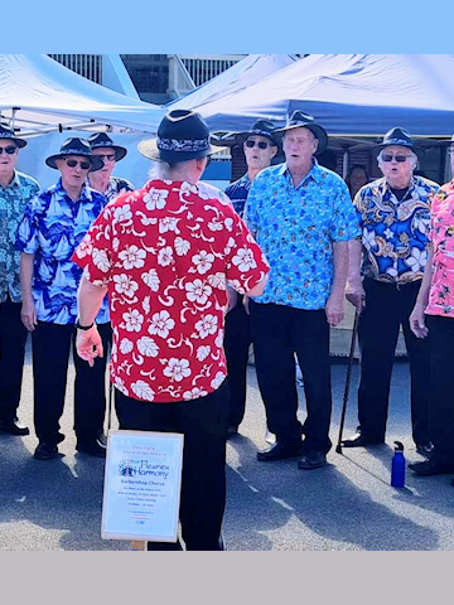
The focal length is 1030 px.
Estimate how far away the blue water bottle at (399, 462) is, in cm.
576.6
